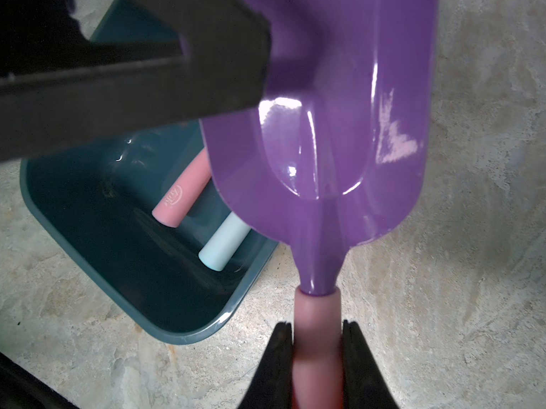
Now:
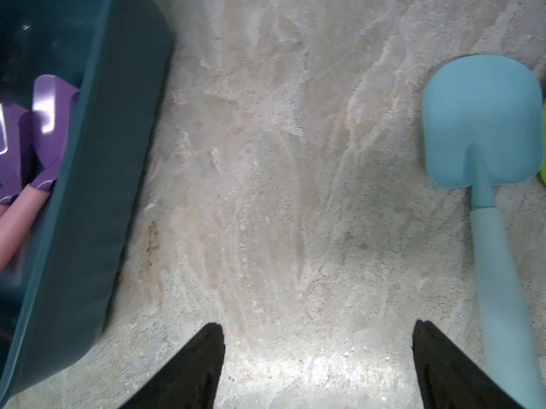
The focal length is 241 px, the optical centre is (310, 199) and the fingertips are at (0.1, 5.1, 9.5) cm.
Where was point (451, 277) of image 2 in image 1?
out of view
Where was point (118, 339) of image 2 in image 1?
[260, 296]
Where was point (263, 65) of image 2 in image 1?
[486, 105]
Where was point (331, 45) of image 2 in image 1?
out of view
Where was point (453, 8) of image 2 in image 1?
out of view
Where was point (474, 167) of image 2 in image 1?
out of view
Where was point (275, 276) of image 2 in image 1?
[440, 309]
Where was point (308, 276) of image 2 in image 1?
[474, 324]
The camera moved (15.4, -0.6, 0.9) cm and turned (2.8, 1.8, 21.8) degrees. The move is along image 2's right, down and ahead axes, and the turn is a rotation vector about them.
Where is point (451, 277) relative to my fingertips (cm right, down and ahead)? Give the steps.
In image 1: out of view, so can't triangulate
Estimated depth ≈ 16.5 cm
Right of the camera ≈ 9.6 cm
Down from the camera ≈ 5.0 cm
From the fingertips = (right, down, depth) - fingertips = (9.6, 5.0, 16.5) - (0.1, 5.1, 9.5) = (9.5, -0.1, 7.0) cm
Between the fingers? no
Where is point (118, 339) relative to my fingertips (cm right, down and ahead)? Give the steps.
In image 1: (260, 296)
Lens distortion: small
Corrected for the turn = (260, 296) rotated by (-2.8, -1.8, -21.8) degrees = (294, 324)
Parallax in x = 294 - 118 = 176 px
Pixels from centre = 294 - 310 = -16 px
Depth = (focal length * move right - pixels from centre * move ahead) / parallax = (241 * 15.4 - (-16) * 0.9) / 176 = (3711.4 - (-14.4)) / 176 = 3725.8 / 176 = 21.2 cm
Right of the camera ≈ -17.1 cm
Down from the camera ≈ 11.6 cm
From the fingertips = (right, down, depth) - fingertips = (-17.1, 11.6, 21.2) - (0.1, 5.1, 9.5) = (-17.2, 6.5, 11.7) cm
Between the fingers? no
